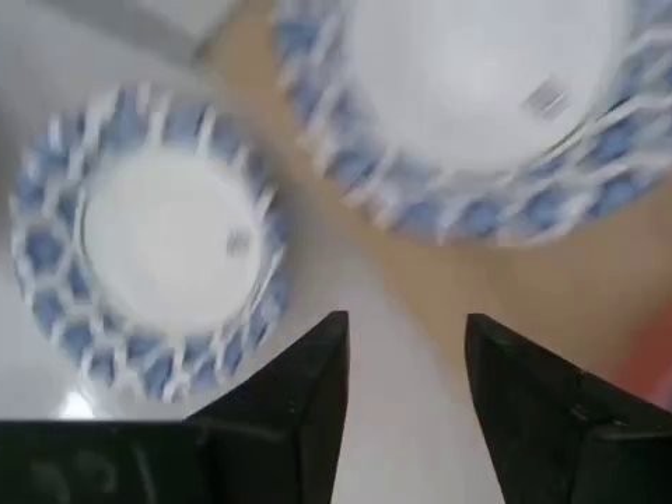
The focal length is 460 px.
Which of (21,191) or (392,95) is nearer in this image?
(392,95)

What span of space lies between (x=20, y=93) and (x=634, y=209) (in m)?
0.424

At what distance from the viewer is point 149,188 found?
1.093 feet

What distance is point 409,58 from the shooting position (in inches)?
9.21

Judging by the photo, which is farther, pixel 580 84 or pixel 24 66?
pixel 24 66

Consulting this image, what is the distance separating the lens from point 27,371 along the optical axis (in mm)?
374

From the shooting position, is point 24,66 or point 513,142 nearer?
point 513,142

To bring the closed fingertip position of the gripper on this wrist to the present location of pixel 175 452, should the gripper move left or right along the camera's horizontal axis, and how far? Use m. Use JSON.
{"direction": "left", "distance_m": 0.030}

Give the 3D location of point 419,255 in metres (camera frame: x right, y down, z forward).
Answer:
(0.049, 0.002, 0.258)

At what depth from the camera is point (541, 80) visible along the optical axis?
22.4 cm

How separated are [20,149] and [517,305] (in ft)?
1.224

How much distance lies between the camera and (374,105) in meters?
0.234

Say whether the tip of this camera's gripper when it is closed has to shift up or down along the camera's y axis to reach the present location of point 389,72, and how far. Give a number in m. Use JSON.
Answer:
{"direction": "up", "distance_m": 0.113}

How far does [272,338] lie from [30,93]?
257mm

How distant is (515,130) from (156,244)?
0.255 metres

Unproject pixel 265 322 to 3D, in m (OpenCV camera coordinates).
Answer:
(-0.044, 0.044, 0.287)

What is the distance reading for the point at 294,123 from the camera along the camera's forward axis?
0.262 metres

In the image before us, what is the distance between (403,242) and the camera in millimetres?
259

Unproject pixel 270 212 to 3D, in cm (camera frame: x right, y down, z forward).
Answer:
(-4.0, -2.5, 28.6)

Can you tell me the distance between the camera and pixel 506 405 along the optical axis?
0.079m

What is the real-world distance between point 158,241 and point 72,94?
12.6 cm

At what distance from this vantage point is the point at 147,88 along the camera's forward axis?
0.329 meters

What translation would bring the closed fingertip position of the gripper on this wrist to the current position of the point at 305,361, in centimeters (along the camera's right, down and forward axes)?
(-2.2, 0.0, -3.1)

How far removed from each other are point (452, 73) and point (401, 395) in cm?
21.4

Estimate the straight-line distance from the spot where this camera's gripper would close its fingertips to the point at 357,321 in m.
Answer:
0.211
